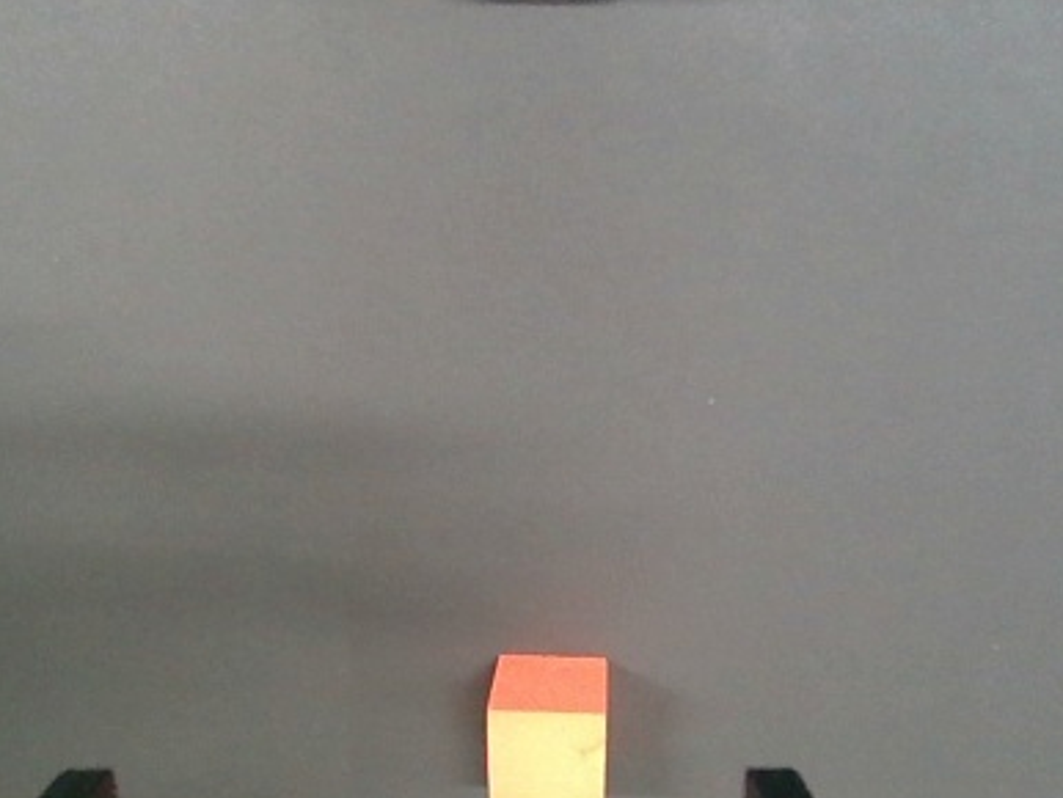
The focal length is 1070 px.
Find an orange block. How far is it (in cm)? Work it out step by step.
Position in the image: (549, 700)
Opposite edges: (488, 737), (604, 737)
Apparent size = 604 - 488 = 116 px
True size: about 5.9 cm
Distance from the camera = focal length * true size / apparent size = 1070 * 5.9 / 116 = 54.4 cm
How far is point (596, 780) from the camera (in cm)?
54.7
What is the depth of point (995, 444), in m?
0.533
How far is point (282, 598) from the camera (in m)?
0.606
